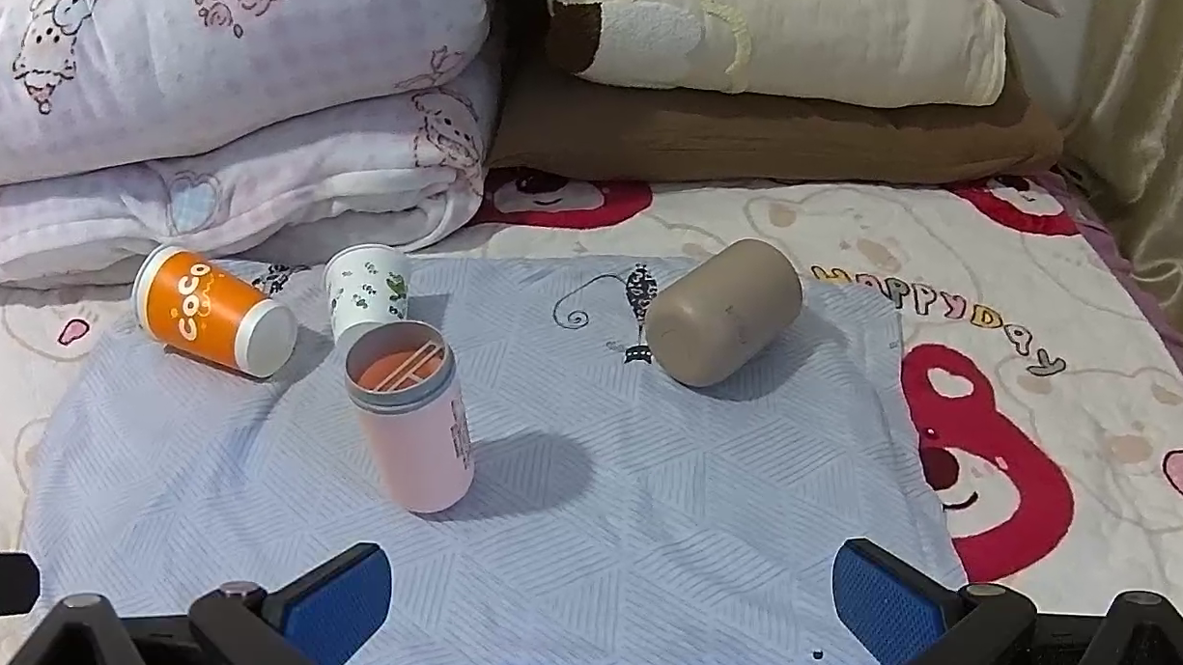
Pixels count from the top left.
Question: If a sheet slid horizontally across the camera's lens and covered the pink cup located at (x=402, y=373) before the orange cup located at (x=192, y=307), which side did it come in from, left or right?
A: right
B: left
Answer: A

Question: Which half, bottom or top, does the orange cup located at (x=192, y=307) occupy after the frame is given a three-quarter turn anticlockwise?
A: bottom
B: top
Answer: B

